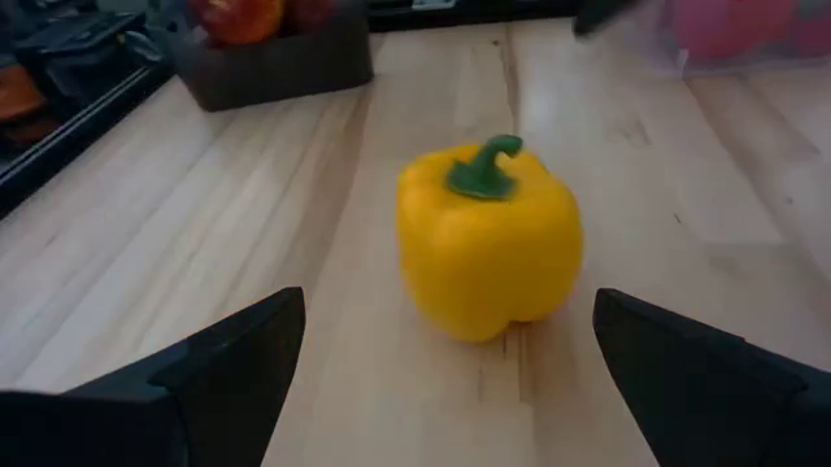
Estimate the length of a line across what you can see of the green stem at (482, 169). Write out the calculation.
Physical size ≈ 2.1 cm
Edge pixels: (477, 196), (489, 140)
Size in pixels = √((489 − 477)² + (196 − 140)²) = 57 px
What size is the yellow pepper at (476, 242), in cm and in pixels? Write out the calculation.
Physical size ≈ 6.7 cm
Edge pixels: (402, 261), (578, 216)
Size in pixels = √((578 − 402)² + (261 − 216)²) = 182 px
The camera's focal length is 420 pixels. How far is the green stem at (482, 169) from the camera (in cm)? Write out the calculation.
Depth = focal length × physical size / size in pixels = 420 × 2.1 / 57 = 15.5 cm
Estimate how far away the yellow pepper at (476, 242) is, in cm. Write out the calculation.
Depth = focal length × physical size / size in pixels = 420 × 6.7 / 182 = 15.5 cm
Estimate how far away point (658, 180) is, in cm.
25.8
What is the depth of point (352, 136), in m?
0.341
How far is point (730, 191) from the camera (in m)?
0.244
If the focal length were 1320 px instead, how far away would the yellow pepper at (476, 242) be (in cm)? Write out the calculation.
Depth = focal length × physical size / size in pixels = 1320 × 6.7 / 182 = 48.6 cm
